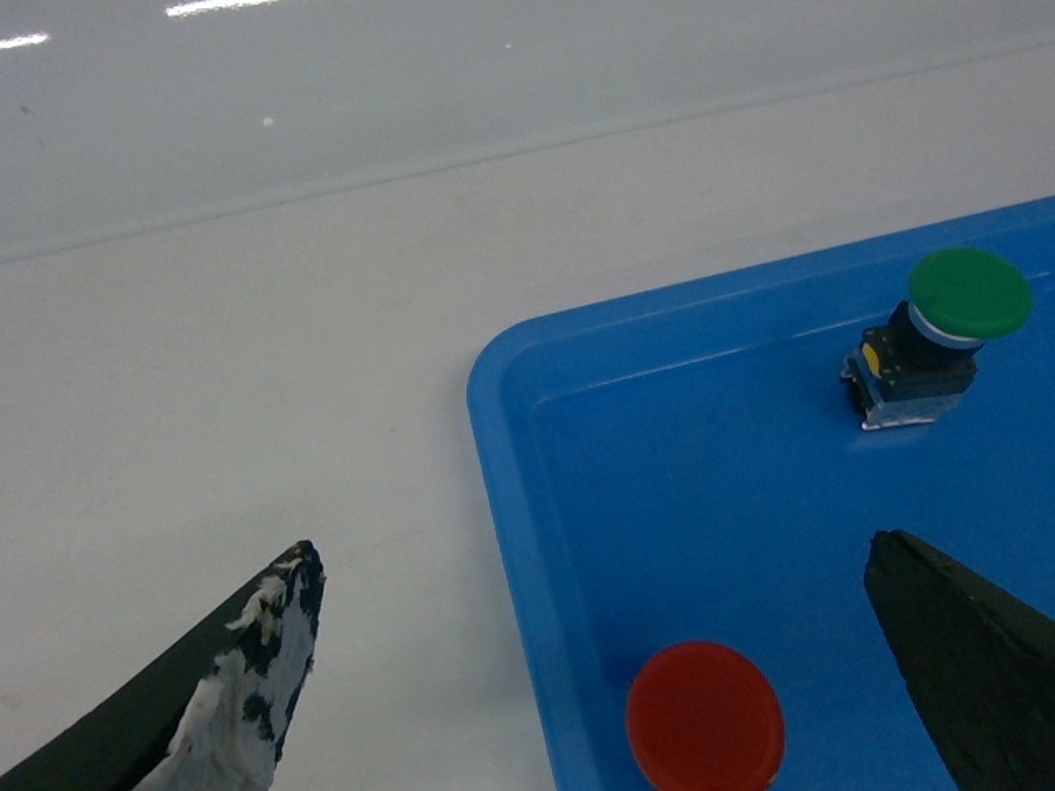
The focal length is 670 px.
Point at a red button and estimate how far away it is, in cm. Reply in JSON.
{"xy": [704, 720], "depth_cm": 16.2}
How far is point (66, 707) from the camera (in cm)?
24.9
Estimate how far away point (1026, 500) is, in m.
0.26
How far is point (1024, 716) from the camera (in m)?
0.07
